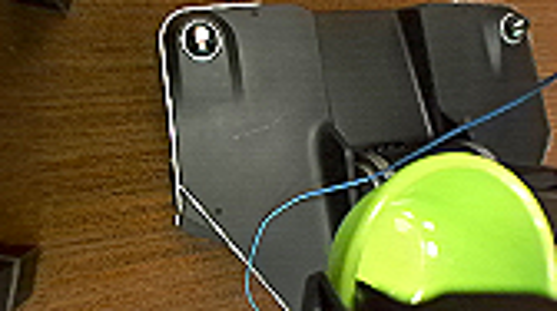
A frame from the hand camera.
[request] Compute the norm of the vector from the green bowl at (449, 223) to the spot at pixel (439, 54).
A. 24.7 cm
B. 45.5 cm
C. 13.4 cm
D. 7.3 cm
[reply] B.
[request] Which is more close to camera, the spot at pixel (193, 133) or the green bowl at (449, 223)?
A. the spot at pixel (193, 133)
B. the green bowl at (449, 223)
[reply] B.
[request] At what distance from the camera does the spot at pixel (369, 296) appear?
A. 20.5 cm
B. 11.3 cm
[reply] B.
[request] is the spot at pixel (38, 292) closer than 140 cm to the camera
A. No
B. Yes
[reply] B.
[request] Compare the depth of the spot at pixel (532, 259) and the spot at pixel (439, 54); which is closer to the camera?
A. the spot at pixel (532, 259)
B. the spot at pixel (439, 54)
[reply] A.
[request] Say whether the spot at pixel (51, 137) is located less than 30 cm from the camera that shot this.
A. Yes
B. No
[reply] B.
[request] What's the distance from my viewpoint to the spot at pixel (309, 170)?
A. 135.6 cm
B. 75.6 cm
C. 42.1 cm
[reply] C.
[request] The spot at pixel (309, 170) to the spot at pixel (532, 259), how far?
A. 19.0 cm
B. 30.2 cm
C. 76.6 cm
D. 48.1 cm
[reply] B.
